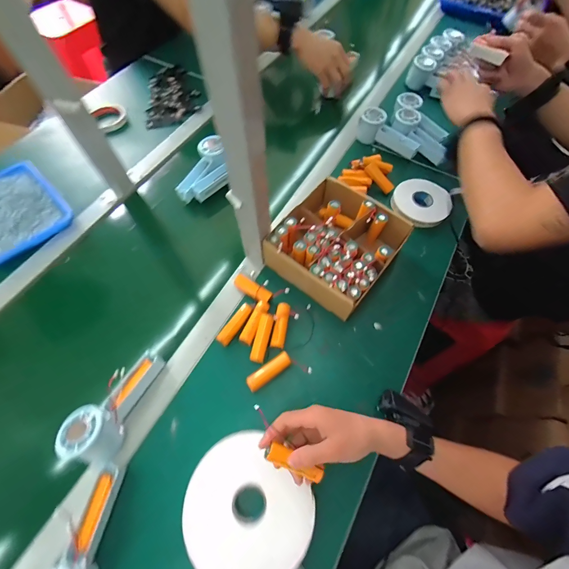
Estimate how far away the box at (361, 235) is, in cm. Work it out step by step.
Edge pixels: (367, 196), (299, 290)
True span ≈ 20.3 cm
Span in the image = sqrt((367 - 299)^2 + (290 - 196)^2) = 116 px
Focal length ≈ 290 px
Distance = focal length * true span / span in the image = 290 * 20.3 / 116 = 50.8 cm
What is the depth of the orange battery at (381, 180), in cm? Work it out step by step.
Edge pixels: (367, 164), (390, 192)
True span ≈ 7.5 cm
Span in the image = sqrt((390 - 367)^2 + (192 - 164)^2) = 36 px
Distance = focal length * true span / span in the image = 290 * 7.5 / 36 = 60.4 cm
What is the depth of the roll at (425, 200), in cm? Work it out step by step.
Edge pixels: (390, 203), (452, 203)
True span ≈ 12.6 cm
Span in the image = 452 - 390 = 62 px
Distance = focal length * true span / span in the image = 290 * 12.6 / 62 = 58.9 cm
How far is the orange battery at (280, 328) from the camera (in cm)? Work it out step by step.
Edge pixels: (284, 302), (276, 348)
True span ≈ 7.6 cm
Span in the image = sqrt((284 - 276)^2 + (348 - 302)^2) = 47 px
Distance = focal length * true span / span in the image = 290 * 7.6 / 47 = 46.9 cm
